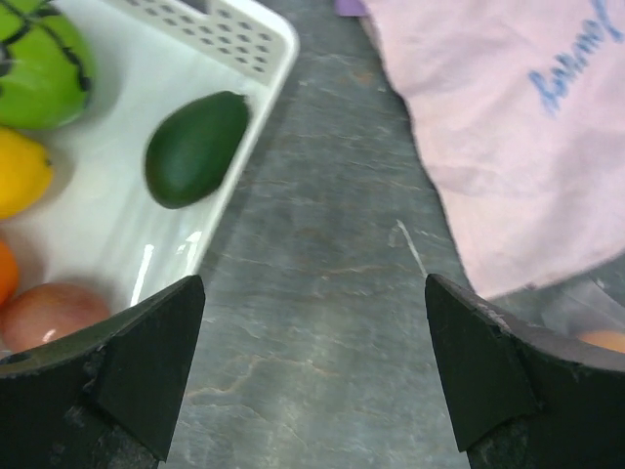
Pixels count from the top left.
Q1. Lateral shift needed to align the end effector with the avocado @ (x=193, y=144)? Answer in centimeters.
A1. 8.0 left

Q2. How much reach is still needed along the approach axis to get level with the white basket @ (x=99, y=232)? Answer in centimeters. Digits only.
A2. 11.1

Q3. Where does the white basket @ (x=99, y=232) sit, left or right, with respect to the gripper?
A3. left

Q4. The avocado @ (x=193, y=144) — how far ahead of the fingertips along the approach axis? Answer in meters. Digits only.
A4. 0.129

